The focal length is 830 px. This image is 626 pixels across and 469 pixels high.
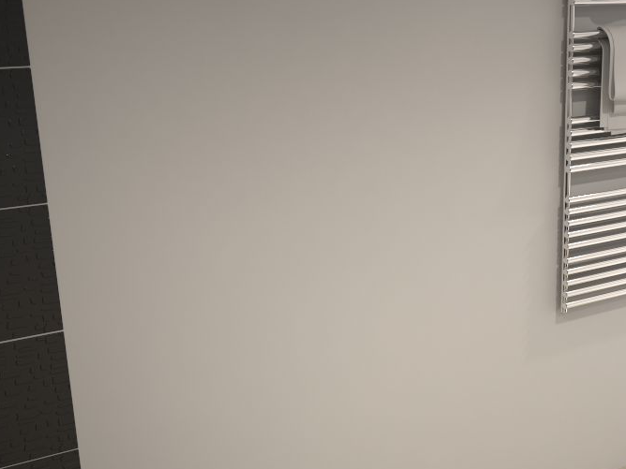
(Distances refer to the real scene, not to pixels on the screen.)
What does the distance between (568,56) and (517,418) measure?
1077 mm

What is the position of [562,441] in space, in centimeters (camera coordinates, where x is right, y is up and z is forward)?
(79, -65, 258)

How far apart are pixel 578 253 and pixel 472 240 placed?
1.33 feet

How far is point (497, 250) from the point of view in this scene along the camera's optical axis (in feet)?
7.60

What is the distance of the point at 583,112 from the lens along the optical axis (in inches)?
92.9

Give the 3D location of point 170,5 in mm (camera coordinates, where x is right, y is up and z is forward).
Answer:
(-304, 491, 1796)

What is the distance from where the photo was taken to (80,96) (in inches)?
69.1

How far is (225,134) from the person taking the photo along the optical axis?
1.91m

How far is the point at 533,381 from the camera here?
248cm

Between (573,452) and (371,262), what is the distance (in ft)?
3.40

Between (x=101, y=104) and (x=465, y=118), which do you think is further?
(x=465, y=118)

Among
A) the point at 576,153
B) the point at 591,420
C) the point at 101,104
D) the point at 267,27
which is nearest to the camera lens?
the point at 101,104

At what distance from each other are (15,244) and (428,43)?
3.58ft

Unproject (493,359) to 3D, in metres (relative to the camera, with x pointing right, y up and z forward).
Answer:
(0.52, -0.36, 2.39)

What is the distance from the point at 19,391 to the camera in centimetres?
181

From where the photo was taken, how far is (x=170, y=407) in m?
1.98

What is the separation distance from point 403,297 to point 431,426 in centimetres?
41

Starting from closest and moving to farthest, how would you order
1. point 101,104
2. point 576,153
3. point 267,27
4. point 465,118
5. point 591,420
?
point 101,104 → point 267,27 → point 465,118 → point 576,153 → point 591,420

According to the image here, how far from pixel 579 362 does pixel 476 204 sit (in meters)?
0.68

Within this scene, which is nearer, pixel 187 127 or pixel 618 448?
pixel 187 127

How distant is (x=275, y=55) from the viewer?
1921 mm

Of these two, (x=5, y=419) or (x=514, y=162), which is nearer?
(x=5, y=419)

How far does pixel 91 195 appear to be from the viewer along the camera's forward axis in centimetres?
180
